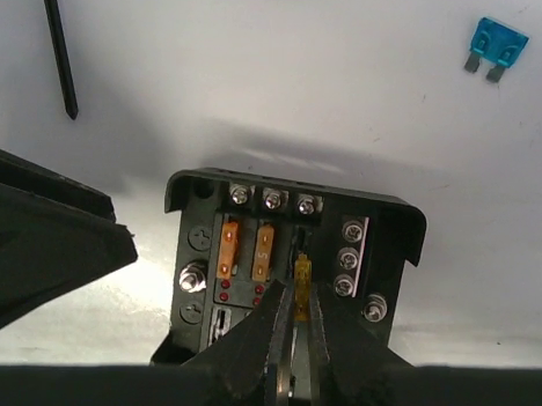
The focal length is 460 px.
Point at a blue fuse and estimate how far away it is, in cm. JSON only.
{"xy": [499, 44], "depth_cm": 16.7}
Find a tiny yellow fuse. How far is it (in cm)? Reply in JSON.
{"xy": [301, 272], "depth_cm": 14.2}
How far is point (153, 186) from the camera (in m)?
0.184
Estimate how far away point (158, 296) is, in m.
0.193
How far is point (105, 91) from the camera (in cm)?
17.7
